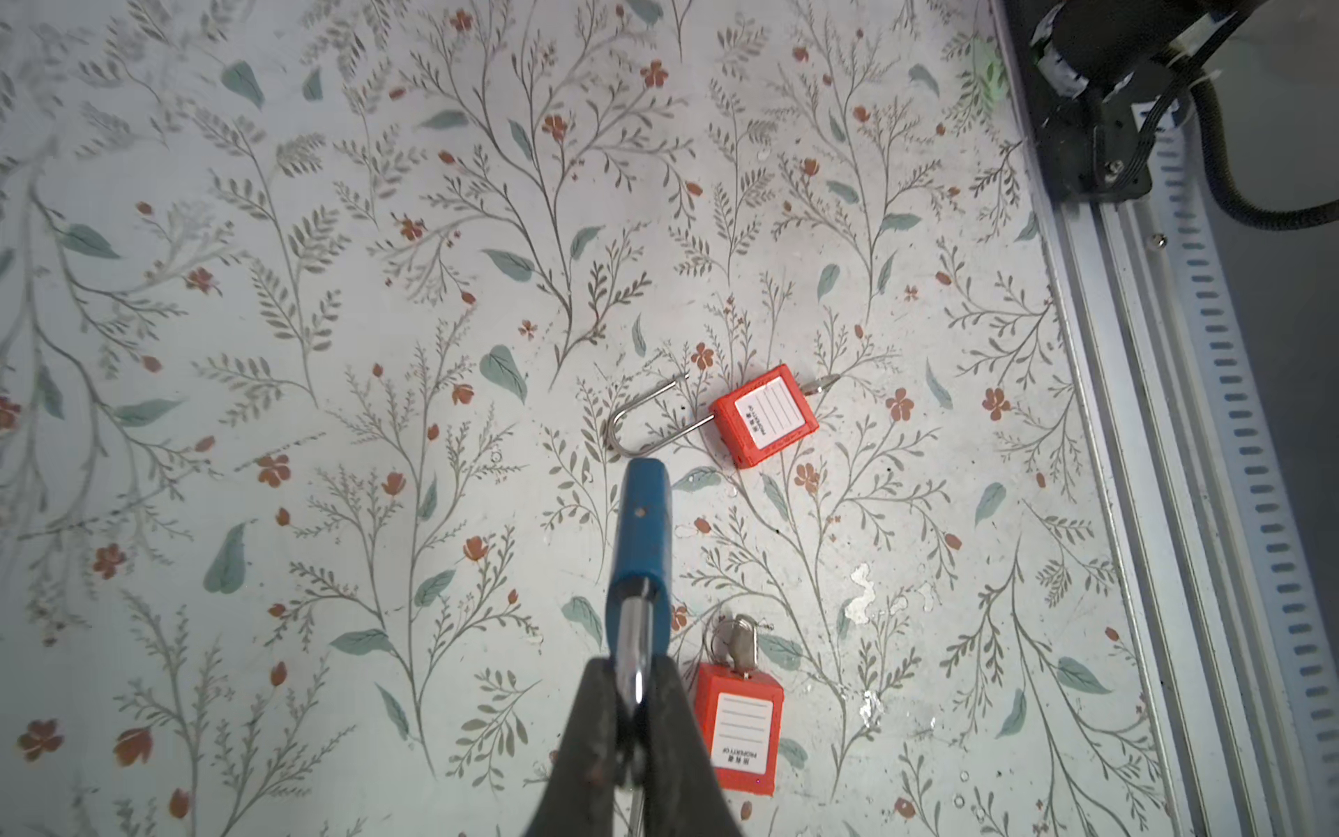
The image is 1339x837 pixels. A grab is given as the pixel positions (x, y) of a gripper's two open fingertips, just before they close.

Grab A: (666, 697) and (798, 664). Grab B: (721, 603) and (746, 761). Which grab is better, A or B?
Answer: A

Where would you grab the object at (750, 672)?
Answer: [[681, 716], [792, 678]]

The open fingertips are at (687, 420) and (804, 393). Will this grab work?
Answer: Yes

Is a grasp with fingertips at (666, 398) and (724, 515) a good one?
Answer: No

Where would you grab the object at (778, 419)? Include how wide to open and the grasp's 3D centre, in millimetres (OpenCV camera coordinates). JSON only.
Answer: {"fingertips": [[712, 382], [763, 481]], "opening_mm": 60, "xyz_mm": [61, 9, 264]}

